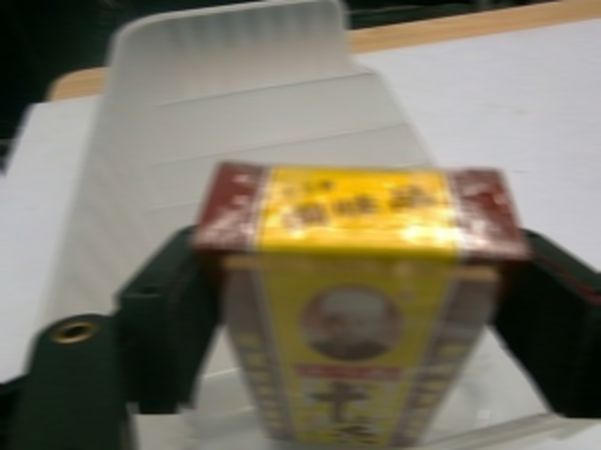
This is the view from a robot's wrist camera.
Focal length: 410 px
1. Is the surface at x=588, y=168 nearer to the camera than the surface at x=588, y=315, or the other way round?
the surface at x=588, y=315
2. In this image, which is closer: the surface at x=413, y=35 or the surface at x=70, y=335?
the surface at x=70, y=335
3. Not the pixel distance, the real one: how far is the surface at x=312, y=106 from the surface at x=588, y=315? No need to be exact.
195 millimetres
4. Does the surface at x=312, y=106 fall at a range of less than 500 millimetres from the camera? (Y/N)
Y
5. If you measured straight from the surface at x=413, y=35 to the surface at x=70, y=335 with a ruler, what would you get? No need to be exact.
443 millimetres
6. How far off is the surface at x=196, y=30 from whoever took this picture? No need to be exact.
228 millimetres
